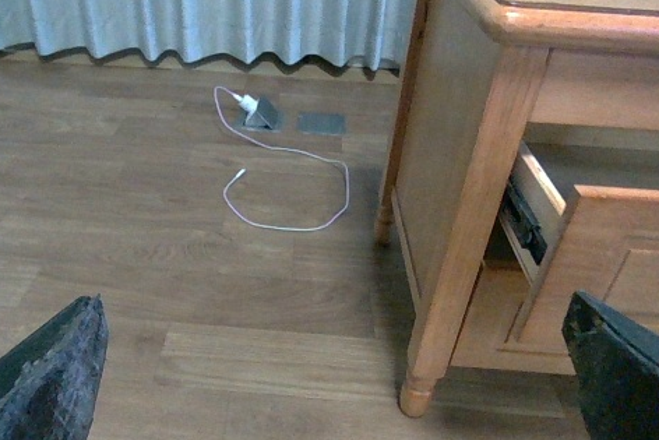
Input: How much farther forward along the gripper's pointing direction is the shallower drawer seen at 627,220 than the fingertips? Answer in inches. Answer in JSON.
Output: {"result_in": 9.4}
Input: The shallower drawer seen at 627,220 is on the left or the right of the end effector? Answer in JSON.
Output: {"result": "right"}
